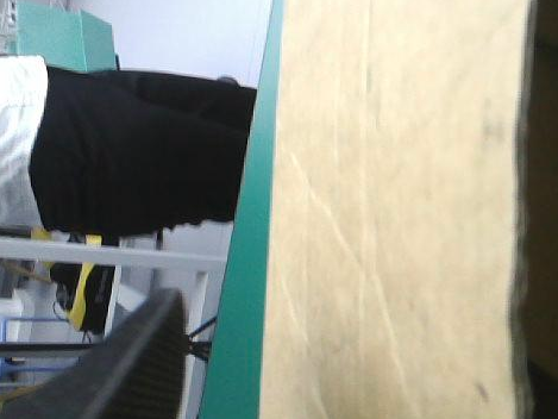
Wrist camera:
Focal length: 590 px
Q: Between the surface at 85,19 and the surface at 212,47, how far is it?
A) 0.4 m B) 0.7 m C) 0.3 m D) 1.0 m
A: B)
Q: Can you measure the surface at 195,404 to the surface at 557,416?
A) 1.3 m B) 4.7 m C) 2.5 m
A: C)
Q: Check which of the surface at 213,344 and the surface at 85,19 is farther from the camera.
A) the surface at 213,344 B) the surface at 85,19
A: B)
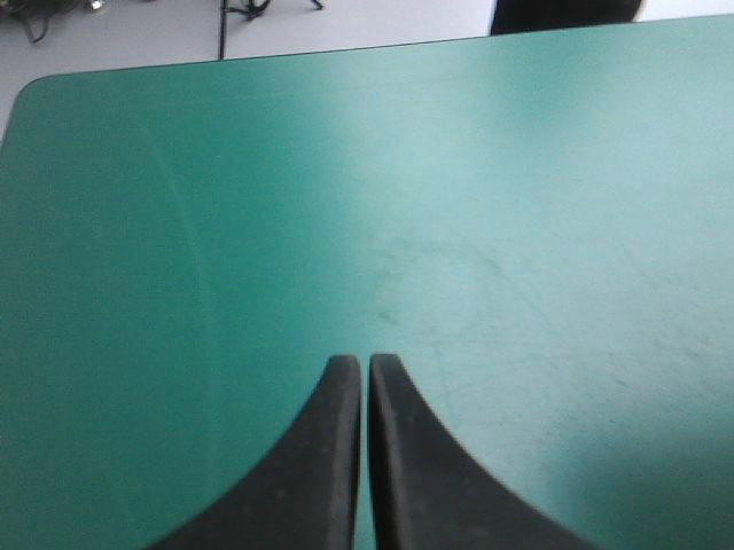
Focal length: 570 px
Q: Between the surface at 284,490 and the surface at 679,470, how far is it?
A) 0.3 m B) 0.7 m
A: A)
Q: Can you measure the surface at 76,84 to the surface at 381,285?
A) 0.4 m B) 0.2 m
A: A)
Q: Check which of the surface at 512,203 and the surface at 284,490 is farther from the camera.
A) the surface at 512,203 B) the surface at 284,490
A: A)
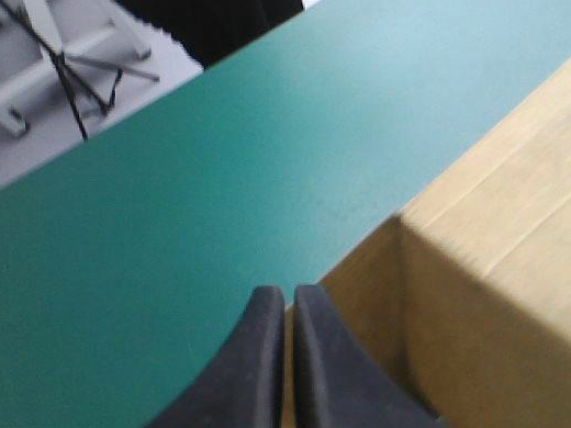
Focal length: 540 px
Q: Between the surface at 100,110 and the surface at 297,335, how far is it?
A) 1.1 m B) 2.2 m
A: B)
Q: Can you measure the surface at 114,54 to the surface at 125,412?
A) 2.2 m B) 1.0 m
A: A)
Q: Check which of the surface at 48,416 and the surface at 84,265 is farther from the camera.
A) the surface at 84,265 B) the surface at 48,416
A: A)
